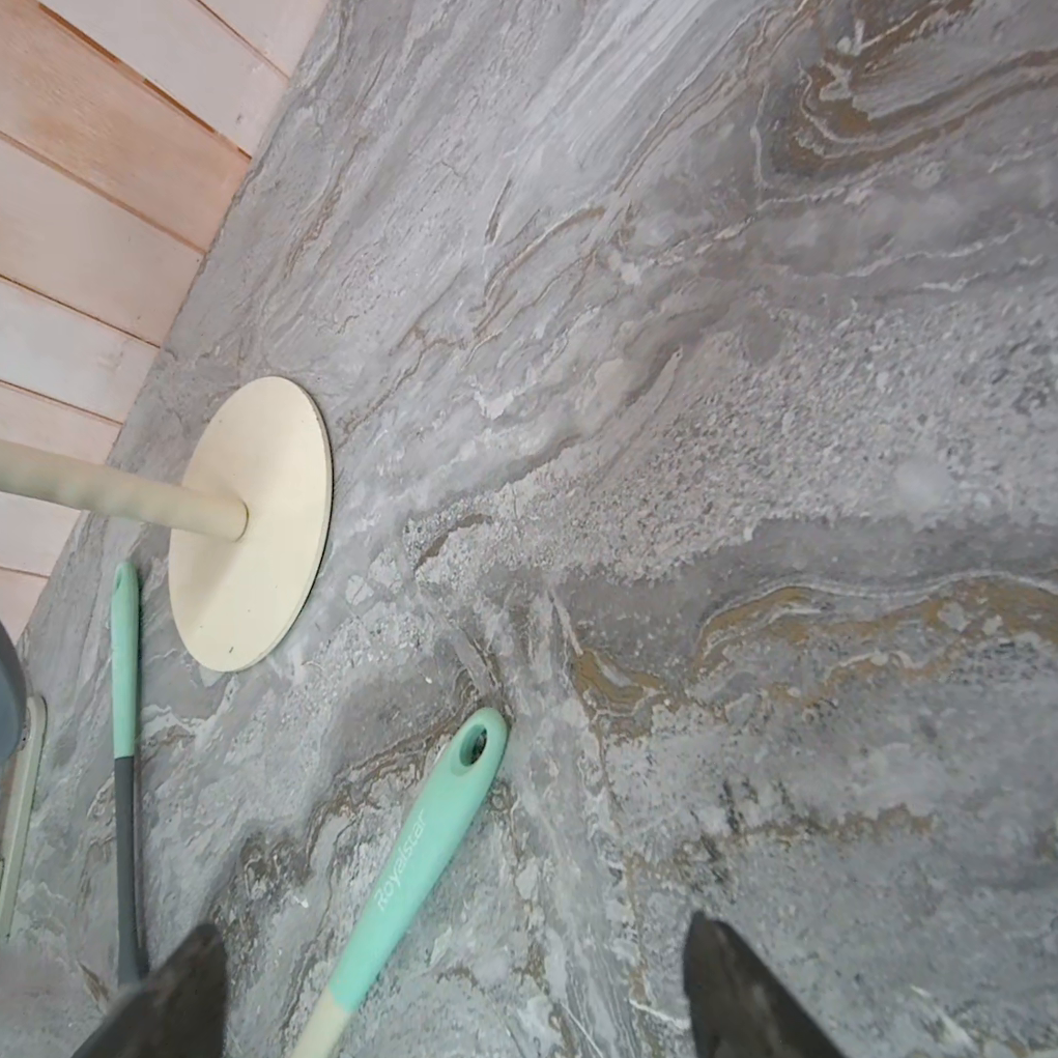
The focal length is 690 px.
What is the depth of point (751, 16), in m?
0.207
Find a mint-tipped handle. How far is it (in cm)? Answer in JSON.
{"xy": [466, 768], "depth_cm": 22.2}
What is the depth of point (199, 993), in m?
0.085
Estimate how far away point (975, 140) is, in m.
0.162
